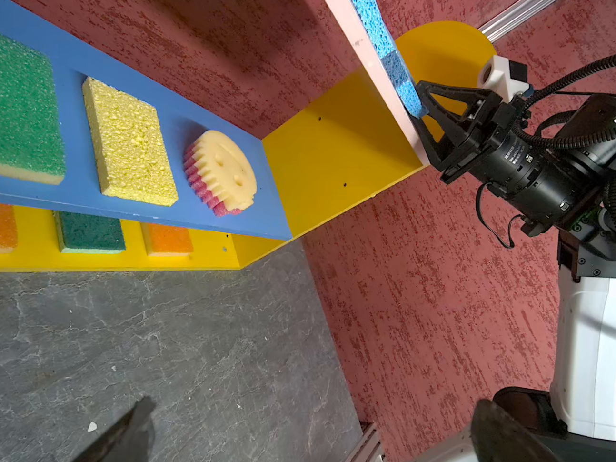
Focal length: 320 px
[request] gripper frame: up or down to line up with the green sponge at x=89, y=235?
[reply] down
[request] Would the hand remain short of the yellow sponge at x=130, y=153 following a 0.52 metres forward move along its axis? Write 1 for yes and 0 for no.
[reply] 0
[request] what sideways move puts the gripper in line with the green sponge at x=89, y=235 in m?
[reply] 0.269 to the left
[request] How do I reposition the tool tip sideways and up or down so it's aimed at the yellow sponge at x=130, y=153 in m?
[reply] 0.184 to the left; 0.010 up
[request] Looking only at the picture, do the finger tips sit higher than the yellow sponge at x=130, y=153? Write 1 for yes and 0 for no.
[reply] 0
